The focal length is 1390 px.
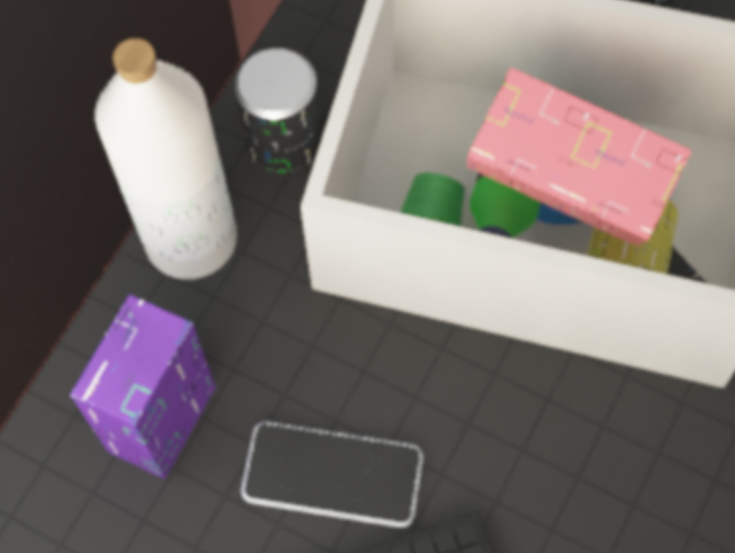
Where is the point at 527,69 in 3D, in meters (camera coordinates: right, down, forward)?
(0.151, -0.195, 1.320)

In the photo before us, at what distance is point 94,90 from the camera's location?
1884 mm

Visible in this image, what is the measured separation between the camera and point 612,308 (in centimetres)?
115.6

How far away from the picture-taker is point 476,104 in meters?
1.36

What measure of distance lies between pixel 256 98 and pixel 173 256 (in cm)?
16.1

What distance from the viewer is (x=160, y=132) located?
107.2 cm

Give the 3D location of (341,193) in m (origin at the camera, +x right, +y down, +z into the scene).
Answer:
(-0.024, -0.074, 1.238)

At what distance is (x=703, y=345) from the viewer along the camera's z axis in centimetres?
117.3

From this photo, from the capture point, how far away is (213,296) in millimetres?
1289

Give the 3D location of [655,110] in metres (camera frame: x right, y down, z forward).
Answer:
(0.272, -0.157, 1.326)

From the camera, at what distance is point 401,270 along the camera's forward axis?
3.931 ft

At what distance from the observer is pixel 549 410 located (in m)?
1.24

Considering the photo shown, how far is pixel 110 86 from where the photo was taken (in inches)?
42.29
